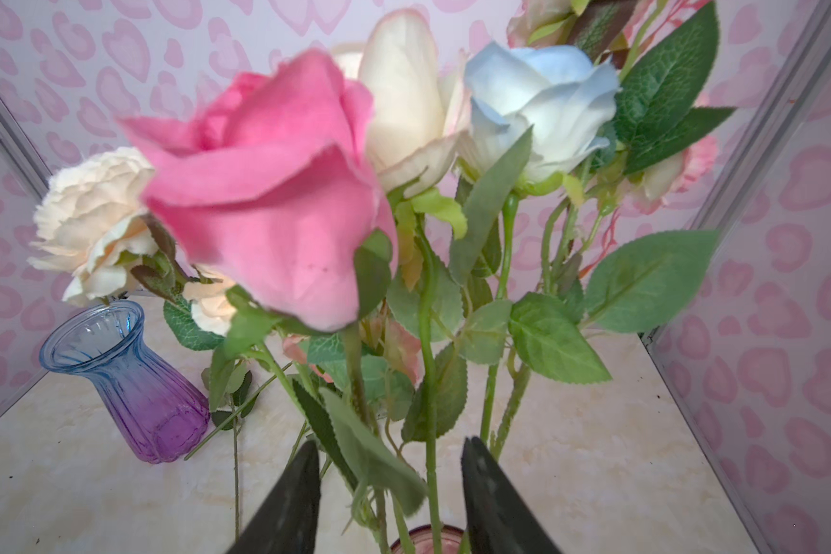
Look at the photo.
As the camera sees it, are both 'the gripper isn't right of the pale blue rose seen at (543,87)' and 'the pale blue rose seen at (543,87) isn't left of the gripper' true? Answer: yes
If a level laser beam moves downward across the image from its top, which of the pale blue rose seen at (543,87) or the leaf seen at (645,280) does it cross first? Answer: the pale blue rose
Viewing this photo on a small screen that starts at the top and scrolls down, which of the pale blue rose seen at (543,87) or the leaf comes into view last? Answer: the leaf
If the two vertical halves of the frame changed places, would the leaf be found to the left of the centre line? Answer: yes
Would lifting the leaf straight up in the picture leave it on the left side of the image? Answer: no
